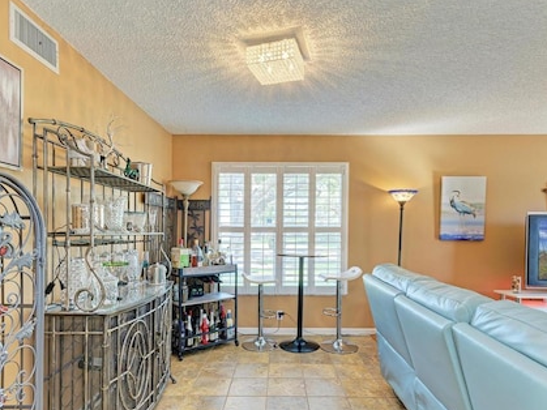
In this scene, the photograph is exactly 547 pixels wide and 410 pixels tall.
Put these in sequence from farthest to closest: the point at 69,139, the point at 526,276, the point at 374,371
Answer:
the point at 526,276
the point at 374,371
the point at 69,139

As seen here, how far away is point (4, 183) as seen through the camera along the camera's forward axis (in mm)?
1292

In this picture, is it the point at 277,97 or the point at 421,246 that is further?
the point at 421,246

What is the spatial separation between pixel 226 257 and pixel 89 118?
223cm

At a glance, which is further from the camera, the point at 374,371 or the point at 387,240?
the point at 387,240

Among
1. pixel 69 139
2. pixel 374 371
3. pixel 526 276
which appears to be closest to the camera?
pixel 69 139

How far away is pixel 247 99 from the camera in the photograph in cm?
330

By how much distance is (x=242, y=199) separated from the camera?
4476 millimetres

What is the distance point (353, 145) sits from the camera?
4506 millimetres

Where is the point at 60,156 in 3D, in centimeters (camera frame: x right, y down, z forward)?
(-131, -29, 227)

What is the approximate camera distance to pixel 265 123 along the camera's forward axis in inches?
159

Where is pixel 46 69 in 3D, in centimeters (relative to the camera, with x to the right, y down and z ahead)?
(-131, -77, 215)

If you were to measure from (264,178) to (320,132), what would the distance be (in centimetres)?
87

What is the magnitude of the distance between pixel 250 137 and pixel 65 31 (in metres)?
2.49

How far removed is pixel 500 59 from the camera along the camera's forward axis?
250 centimetres

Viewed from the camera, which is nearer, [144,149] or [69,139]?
[69,139]

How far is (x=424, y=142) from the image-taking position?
4.45 m

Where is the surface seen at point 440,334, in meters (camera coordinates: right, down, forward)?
(0.76, 0.59, 1.56)

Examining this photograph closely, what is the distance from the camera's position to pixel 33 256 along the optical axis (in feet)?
4.55

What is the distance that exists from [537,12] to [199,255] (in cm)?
332

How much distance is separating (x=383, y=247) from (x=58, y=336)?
3.53m

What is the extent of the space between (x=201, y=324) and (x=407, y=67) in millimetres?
3094

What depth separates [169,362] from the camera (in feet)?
9.45
